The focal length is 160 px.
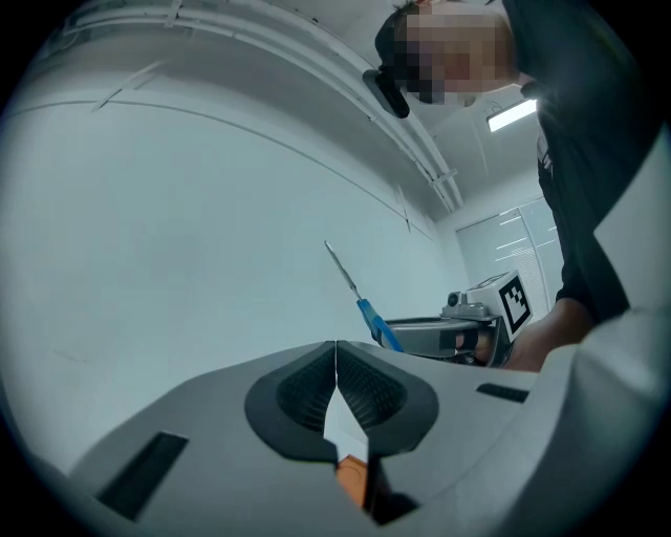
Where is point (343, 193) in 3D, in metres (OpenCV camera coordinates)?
(0.049, -0.460, 0.940)

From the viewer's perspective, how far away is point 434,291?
1516mm

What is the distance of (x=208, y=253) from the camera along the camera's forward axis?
42.0 cm

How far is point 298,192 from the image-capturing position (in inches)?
28.18

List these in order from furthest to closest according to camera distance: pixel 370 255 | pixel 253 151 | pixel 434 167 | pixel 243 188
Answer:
pixel 434 167 → pixel 370 255 → pixel 253 151 → pixel 243 188

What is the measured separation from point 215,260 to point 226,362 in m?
0.314

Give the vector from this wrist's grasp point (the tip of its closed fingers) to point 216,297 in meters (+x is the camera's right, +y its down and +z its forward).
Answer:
(-0.368, 0.040, 0.299)

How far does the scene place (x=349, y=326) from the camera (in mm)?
697

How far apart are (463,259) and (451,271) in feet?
0.837

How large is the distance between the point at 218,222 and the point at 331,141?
113.0 centimetres

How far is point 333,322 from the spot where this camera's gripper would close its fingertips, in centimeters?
57.4

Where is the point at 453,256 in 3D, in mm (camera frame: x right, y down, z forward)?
(1742, -151, 2026)

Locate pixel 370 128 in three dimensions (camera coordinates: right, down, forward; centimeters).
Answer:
(44.8, -177.3, 162.3)

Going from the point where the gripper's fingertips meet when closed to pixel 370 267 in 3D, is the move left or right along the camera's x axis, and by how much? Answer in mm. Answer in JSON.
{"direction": "right", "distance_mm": 196}

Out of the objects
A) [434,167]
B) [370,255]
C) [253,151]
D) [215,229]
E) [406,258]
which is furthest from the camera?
[434,167]

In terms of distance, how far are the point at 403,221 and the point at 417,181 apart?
1569 mm

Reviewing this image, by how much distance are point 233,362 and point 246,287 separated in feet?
0.780

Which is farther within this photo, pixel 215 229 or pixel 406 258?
pixel 406 258

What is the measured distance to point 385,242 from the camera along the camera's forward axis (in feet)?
3.590

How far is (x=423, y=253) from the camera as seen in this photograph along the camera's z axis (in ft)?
5.084

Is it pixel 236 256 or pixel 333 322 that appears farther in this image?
pixel 333 322

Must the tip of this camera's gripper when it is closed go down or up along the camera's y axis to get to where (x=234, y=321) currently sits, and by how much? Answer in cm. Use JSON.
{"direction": "down", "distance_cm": 11.5}

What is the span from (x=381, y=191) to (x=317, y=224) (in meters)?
0.906

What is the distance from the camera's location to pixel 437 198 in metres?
2.280

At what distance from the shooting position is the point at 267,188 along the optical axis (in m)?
0.614

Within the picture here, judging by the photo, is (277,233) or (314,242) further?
(314,242)

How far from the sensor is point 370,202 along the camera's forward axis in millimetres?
1120
